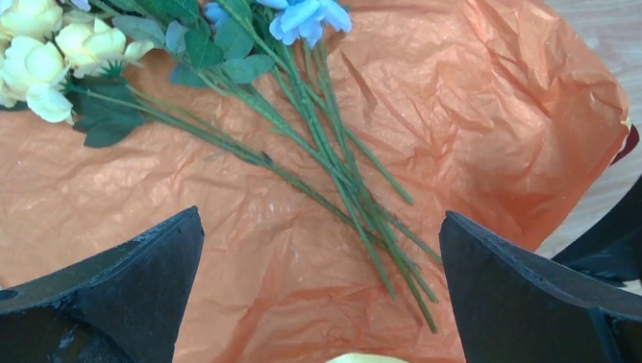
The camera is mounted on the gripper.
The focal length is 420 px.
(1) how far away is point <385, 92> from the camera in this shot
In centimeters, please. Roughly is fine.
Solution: 40cm
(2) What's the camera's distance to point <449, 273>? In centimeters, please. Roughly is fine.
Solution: 14cm
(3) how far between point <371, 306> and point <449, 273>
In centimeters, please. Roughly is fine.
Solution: 25cm
